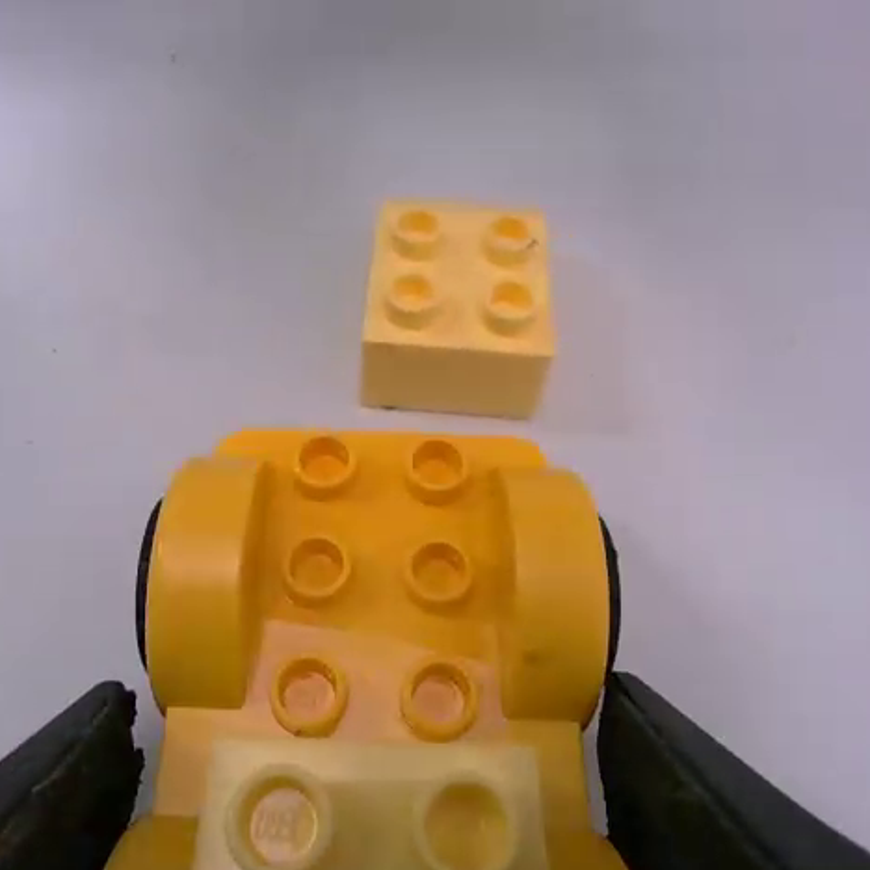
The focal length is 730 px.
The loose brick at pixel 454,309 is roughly 1.2 inches across.
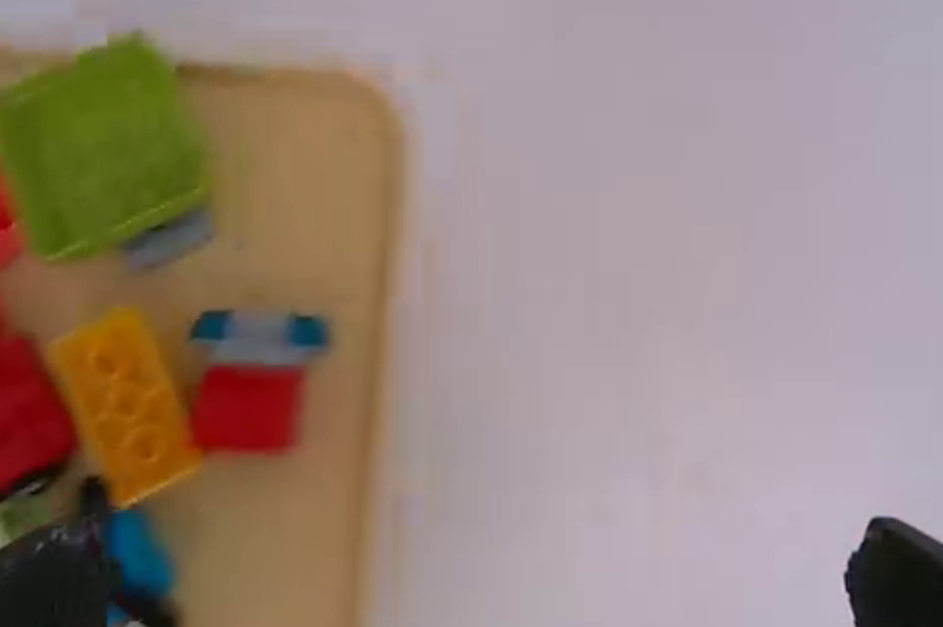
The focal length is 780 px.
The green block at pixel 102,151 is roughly 2.6 inches across.
